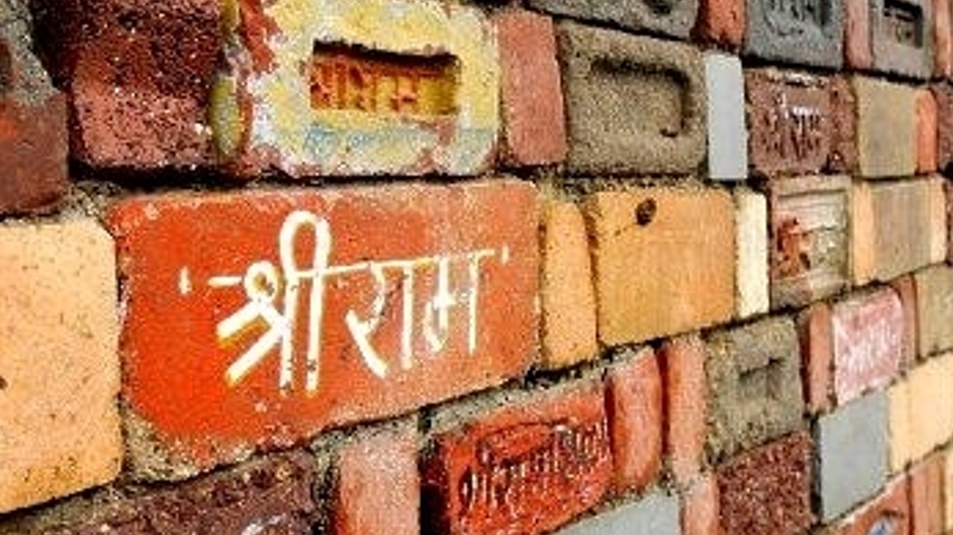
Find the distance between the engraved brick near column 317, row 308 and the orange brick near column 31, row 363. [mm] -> 154 mm
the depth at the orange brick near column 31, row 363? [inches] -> 25.7 in
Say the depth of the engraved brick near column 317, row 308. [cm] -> 77.0 cm
